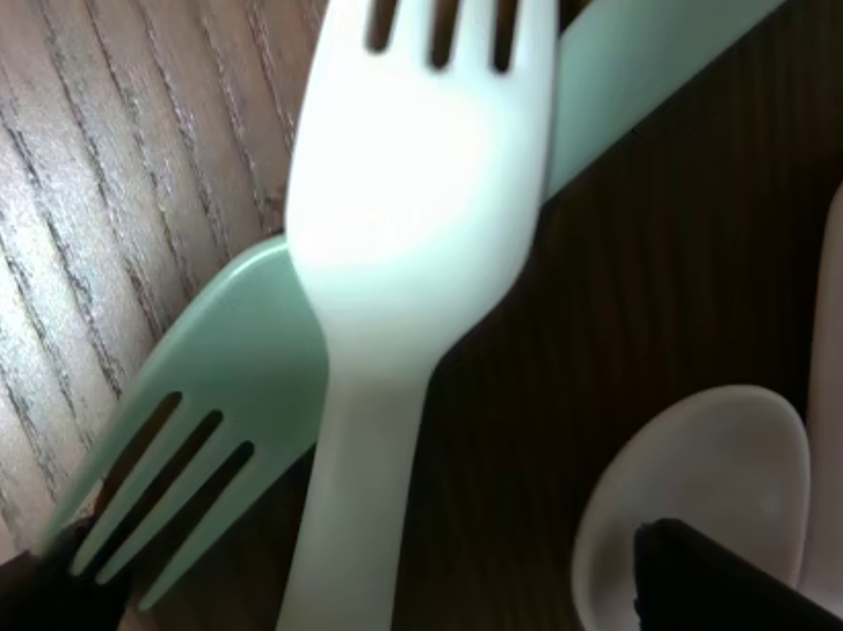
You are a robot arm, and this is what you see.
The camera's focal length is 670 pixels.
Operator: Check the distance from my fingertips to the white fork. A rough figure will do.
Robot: 6 cm
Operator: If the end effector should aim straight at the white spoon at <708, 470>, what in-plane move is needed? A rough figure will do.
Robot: Right 5 cm; up 1 cm
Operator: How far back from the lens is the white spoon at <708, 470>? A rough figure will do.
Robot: 10 cm
